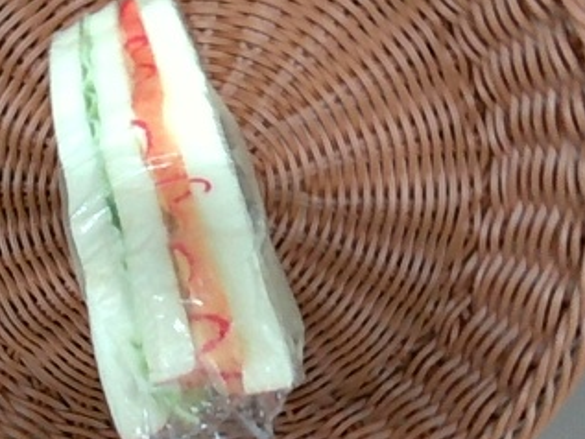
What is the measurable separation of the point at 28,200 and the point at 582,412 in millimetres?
251

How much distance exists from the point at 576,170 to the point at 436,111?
5.5 cm

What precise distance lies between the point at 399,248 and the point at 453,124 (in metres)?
0.051

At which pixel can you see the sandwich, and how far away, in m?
[172, 222], 0.193 m

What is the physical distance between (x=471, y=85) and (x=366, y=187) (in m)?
0.053

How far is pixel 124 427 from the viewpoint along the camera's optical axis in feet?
0.553

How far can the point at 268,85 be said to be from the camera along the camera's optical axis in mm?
271

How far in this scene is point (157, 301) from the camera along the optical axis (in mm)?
181

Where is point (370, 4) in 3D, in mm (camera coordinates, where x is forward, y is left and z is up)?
(266, -27, 77)

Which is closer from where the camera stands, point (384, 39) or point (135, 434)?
point (135, 434)

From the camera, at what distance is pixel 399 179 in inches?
11.02

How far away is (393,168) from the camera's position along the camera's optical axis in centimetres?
27.9

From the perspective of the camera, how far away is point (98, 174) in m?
0.206

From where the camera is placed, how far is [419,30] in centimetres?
27.0

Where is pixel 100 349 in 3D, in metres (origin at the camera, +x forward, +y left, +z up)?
(0.179, 0.050, -0.034)

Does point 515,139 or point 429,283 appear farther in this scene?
point 429,283

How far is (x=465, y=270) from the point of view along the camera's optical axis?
0.946 feet

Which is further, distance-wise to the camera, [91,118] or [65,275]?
[65,275]
